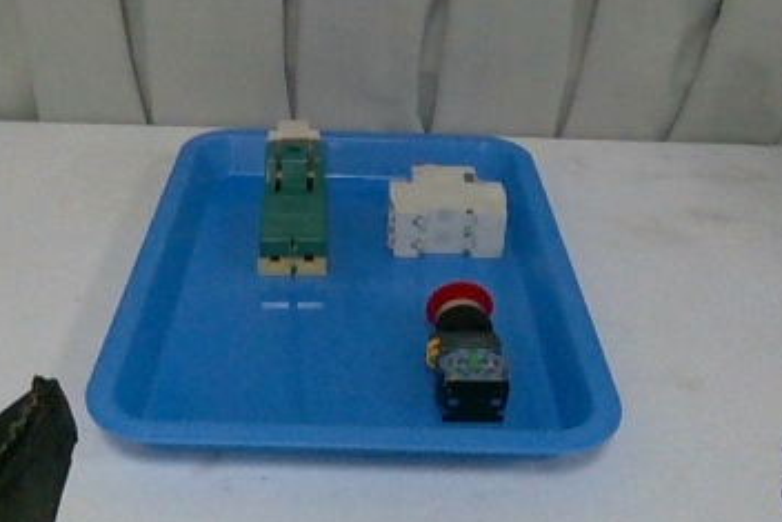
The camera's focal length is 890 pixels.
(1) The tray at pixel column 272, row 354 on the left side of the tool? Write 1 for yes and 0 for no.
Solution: 1
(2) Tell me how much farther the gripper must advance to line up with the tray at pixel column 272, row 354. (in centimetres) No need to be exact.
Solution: 32 cm
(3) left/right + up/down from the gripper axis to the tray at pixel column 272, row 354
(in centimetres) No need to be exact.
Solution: left by 4 cm, down by 26 cm
